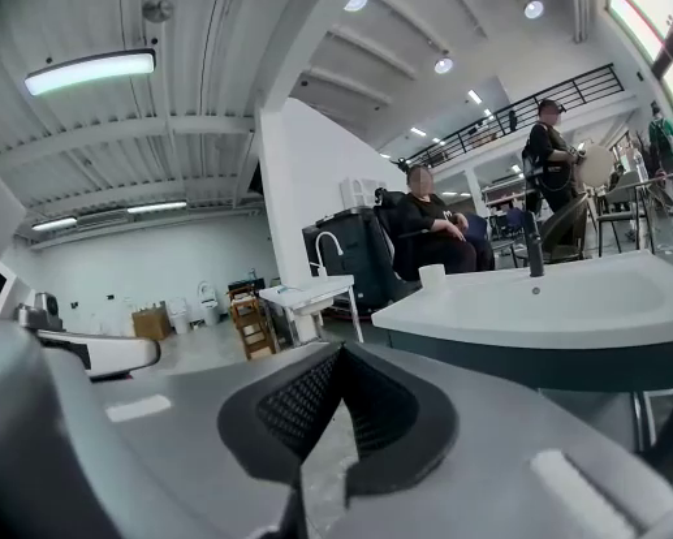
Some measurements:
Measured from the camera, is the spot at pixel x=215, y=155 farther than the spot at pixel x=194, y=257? no
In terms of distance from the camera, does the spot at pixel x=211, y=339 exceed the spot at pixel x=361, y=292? yes
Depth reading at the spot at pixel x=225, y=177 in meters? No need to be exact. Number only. 3.3
